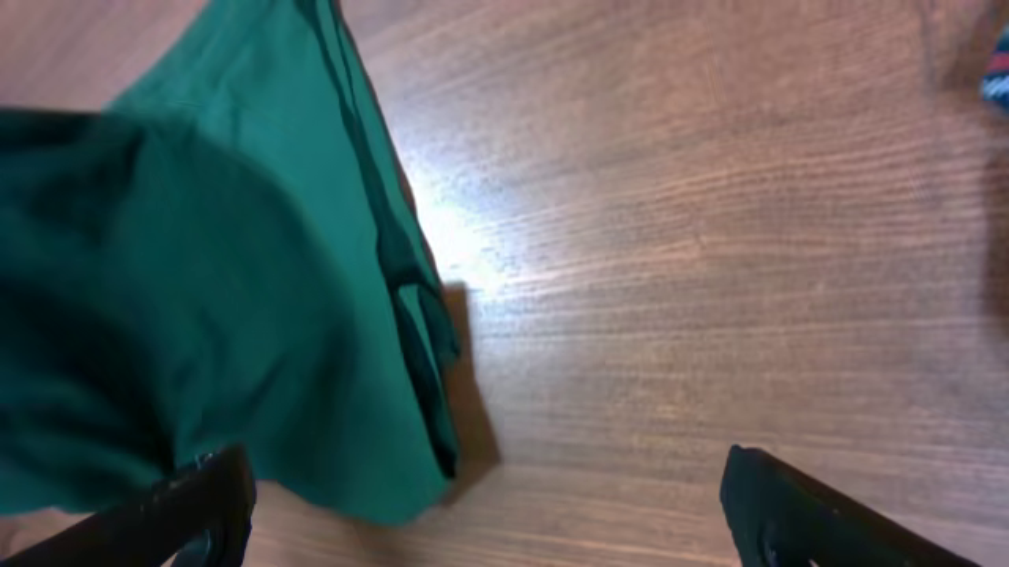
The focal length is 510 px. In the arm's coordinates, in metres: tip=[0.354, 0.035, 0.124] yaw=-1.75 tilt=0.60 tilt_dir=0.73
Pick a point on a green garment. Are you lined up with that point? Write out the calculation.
Green garment: pixel (226, 317)
Going straight down, the gripper lands at: (656, 345)
Gap right in the image: about -0.274 m
Gap up in the image: about -0.007 m (measured parallel to the ground, though from here the point appears above the landing spot)
Image right, in the arm's axes = (cos(yaw), sin(yaw)) = (cos(-1.75), sin(-1.75)) = (-0.178, -0.984)
Image up, in the arm's axes = (-sin(yaw), cos(yaw)) = (0.984, -0.178)
Move = gap right * image right + gap up * image up = -0.274 * (-0.178, -0.984) + (-0.007) * (0.984, -0.178) = (0.042, 0.271) m
Target = tip + move = (0.354, 0.035) + (0.042, 0.271) = (0.396, 0.306) m
Distance to move = sqrt(0.042^2 + 0.271^2) = 0.274 m
Lined up (within 0.02 m)? 0.274 >= 0.02, so no
